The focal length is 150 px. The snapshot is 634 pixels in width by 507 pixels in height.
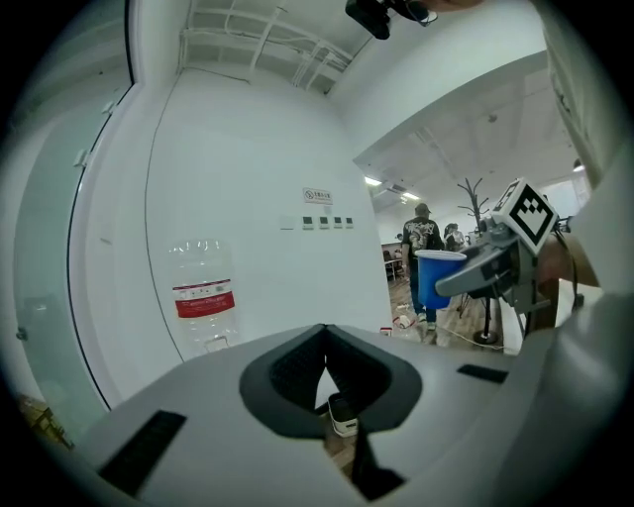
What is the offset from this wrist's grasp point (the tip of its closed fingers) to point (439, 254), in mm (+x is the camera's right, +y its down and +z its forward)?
(145, -50, 49)

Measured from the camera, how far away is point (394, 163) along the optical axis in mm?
3579

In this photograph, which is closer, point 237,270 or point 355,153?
point 237,270

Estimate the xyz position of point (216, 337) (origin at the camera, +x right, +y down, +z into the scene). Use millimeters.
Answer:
(-426, 355, 505)

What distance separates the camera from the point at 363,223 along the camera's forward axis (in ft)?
4.348

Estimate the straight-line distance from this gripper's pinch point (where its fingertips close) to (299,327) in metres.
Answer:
0.871

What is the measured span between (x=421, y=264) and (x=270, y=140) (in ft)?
4.089

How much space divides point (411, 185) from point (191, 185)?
6.023 meters

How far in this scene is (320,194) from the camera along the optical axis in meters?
1.107

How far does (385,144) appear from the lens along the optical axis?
3.976 feet

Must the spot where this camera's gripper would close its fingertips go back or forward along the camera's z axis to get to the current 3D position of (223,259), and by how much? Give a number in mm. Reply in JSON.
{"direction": "forward", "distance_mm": 357}

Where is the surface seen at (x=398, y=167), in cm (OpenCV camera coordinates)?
(237.0, -251.1, 375.9)

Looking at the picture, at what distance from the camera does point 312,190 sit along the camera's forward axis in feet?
3.519

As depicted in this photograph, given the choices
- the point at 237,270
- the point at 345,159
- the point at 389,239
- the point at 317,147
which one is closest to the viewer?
the point at 237,270

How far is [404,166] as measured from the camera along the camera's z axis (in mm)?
3704

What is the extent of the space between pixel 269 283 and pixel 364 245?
862 millimetres

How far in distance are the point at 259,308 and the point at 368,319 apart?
913 mm

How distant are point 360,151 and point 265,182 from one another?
1.077m

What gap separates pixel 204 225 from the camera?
2.181ft

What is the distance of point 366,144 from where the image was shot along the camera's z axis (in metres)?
1.273

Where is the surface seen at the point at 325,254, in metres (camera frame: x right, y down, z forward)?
(0.050, 0.017, 1.051)

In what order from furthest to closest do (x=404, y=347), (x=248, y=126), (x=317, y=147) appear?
(x=317, y=147) > (x=248, y=126) > (x=404, y=347)

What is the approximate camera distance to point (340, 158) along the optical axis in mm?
1314

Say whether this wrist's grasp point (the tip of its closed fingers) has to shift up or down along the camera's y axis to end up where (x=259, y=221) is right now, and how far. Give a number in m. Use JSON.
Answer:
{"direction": "up", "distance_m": 0.237}

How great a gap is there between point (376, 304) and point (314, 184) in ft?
3.831

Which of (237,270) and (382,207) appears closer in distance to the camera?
(237,270)
